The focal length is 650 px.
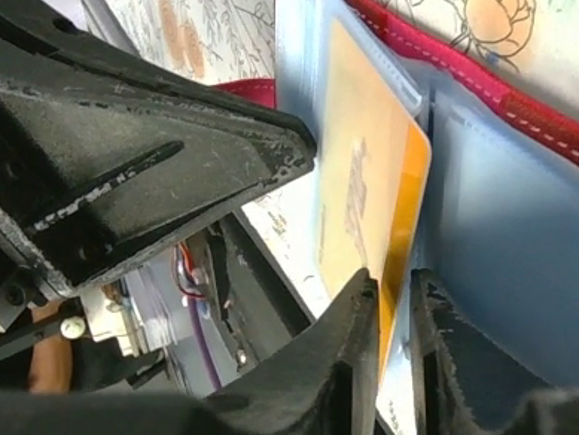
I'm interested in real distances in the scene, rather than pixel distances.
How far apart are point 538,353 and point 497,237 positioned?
0.072 feet

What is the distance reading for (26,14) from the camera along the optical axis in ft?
0.634

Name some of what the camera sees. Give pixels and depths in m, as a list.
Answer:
- sleeve (549, 231): 0.099 m

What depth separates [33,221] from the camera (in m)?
0.189

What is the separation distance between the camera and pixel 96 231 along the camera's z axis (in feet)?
0.666

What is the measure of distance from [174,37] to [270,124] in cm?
18.6

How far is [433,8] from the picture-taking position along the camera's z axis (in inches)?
5.00

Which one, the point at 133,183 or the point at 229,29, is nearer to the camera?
the point at 133,183

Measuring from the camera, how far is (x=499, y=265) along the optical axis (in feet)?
0.376

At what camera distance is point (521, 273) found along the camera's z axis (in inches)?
4.29

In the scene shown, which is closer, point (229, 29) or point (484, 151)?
point (484, 151)

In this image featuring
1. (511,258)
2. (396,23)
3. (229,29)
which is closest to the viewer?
(511,258)

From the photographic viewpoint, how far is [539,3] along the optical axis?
0.099 meters

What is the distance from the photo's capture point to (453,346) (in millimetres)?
92

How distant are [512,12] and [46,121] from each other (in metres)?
0.130

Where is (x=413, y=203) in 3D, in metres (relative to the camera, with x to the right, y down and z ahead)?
(0.026, -0.003, 0.131)

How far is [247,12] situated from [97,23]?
1.386ft

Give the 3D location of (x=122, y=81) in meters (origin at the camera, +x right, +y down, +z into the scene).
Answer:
(-0.044, -0.037, 0.183)
